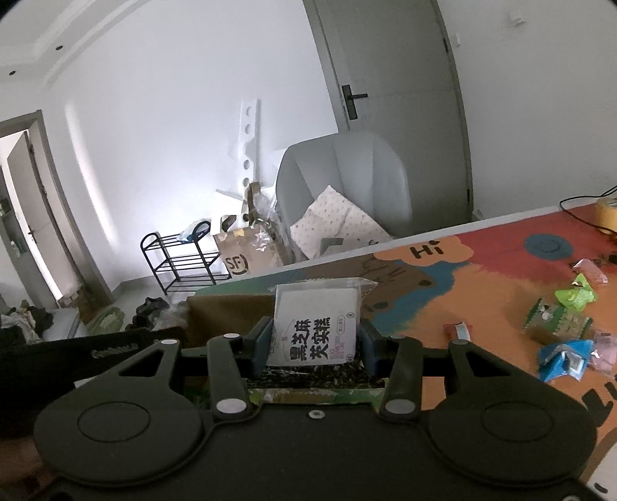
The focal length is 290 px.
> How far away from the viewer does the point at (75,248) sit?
Maybe 194.2 cm.
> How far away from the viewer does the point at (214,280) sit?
Maybe 188.2 cm.
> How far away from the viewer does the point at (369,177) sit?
Maybe 101.5 cm.
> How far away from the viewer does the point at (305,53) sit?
Maybe 150.3 cm.
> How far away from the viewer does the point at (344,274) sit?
Maybe 46.1 cm.
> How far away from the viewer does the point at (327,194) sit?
Maybe 101.7 cm.
